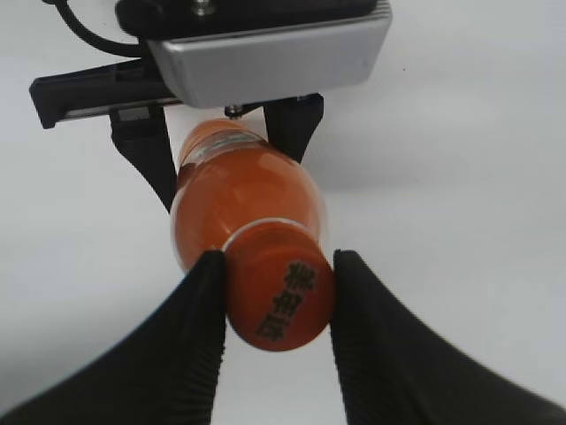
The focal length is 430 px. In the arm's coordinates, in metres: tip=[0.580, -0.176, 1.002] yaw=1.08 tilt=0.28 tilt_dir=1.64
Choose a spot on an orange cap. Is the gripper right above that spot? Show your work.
Orange cap: at (280, 296)
Where the gripper would land: (280, 287)
Error right in the image ≈ -0.003 m
Error up in the image ≈ 0.006 m, ignoring height (the point only appears below the landing spot because of the viewpoint)
Image right, in the arm's axes = (cos(yaw), sin(yaw)) = (cos(1.08), sin(1.08)) = (0.471, 0.882)
Image up, in the arm's axes = (-sin(yaw), cos(yaw)) = (-0.882, 0.471)
Move = error right × image right + error up × image up = -0.003 × (0.471, 0.882) + 0.006 × (-0.882, 0.471) = (-0.007, 0.000) m
Target = tip + move = (0.580, -0.176) + (-0.007, 0.000) = (0.573, -0.176) m
Length of the move = √((-0.007)² + 0.000²) = 0.007 m
Lined up (within 0.02 m)? 0.007 < 0.02, so yes
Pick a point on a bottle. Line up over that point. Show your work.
Bottle: at (247, 194)
Where the gripper would land: (280, 287)
Error right in the image ≈ -0.004 m
Error up in the image ≈ 0.020 m
Image right, in the arm's axes = (cos(yaw), sin(yaw)) = (cos(1.08), sin(1.08)) = (0.471, 0.882)
Image up, in the arm's axes = (-sin(yaw), cos(yaw)) = (-0.882, 0.471)
Move = error right × image right + error up × image up = -0.004 × (0.471, 0.882) + 0.020 × (-0.882, 0.471) = (-0.020, 0.006) m
Target = tip + move = (0.580, -0.176) + (-0.020, 0.006) = (0.560, -0.170) m
Length of the move = √((-0.020)² + 0.006²) = 0.021 m
Already lined up (within 0.02 m)? 0.021 ≥ 0.02, so no
